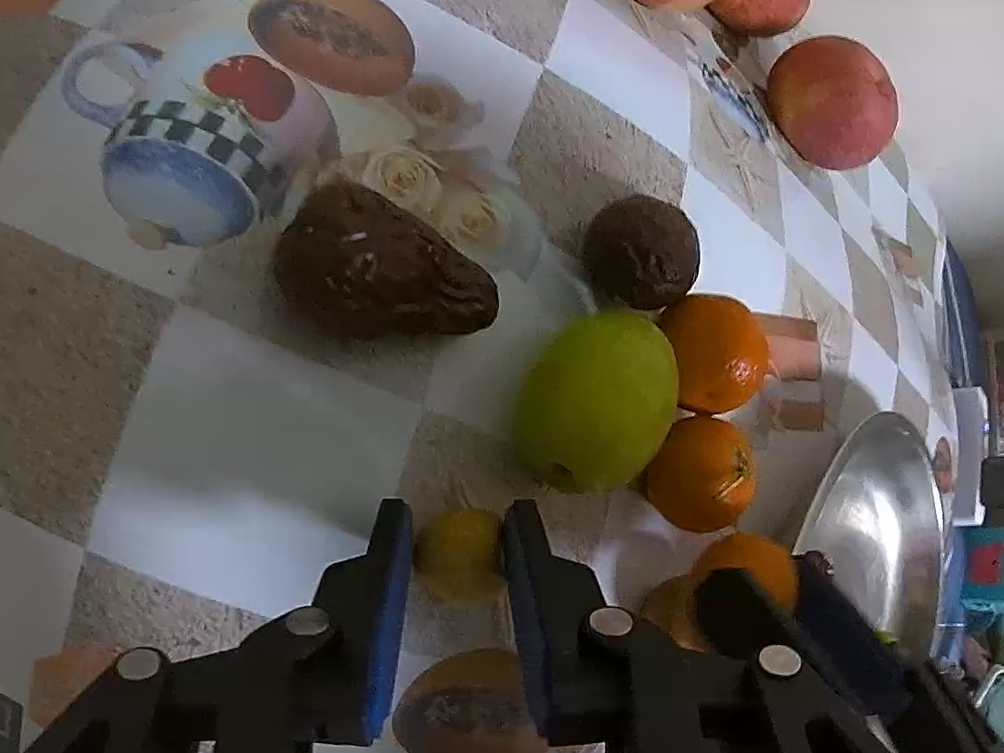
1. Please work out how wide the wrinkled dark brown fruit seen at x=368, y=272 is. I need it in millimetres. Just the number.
30
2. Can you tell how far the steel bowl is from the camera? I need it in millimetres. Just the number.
238
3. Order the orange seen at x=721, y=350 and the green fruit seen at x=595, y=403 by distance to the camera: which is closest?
green fruit
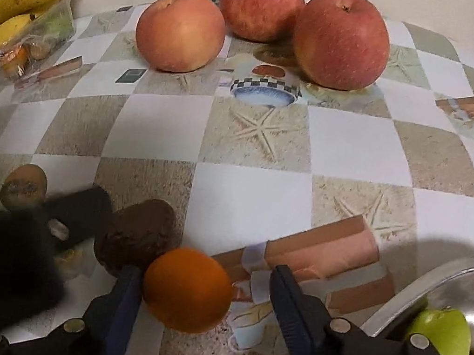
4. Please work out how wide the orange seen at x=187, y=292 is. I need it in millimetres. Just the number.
37
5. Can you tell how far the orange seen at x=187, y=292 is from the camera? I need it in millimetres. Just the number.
107
